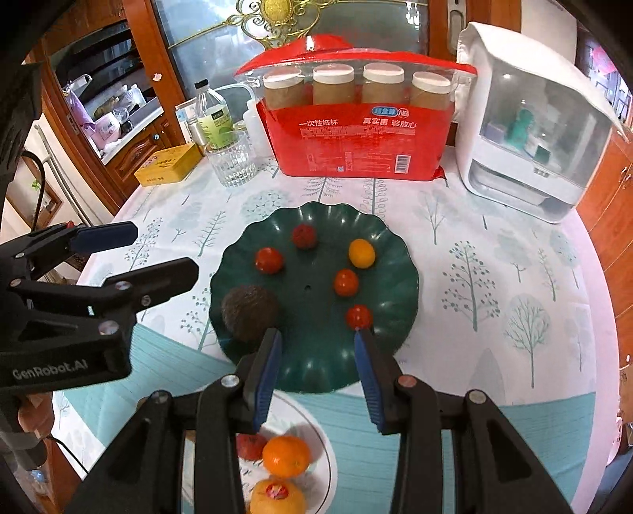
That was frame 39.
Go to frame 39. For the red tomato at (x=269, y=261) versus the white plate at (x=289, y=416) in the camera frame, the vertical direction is up.
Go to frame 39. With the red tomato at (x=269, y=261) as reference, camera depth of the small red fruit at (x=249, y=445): closer.
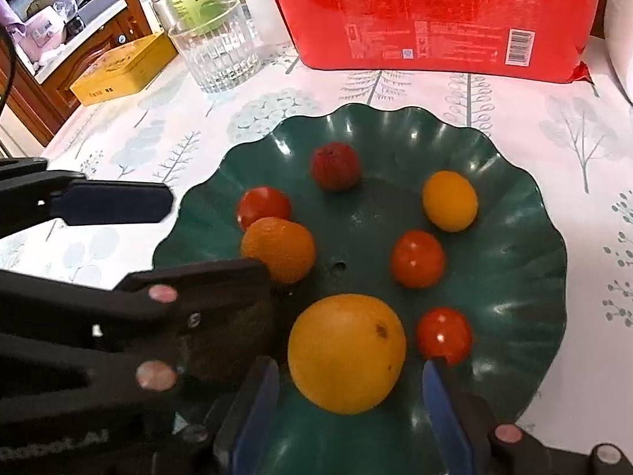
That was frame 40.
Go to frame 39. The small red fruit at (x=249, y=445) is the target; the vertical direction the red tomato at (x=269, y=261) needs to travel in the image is down.
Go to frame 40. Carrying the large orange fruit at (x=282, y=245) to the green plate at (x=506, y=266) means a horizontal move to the right in the frame.
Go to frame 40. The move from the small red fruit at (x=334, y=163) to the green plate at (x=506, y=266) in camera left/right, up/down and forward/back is 9.5 cm right, 6.4 cm down and 3.3 cm back.
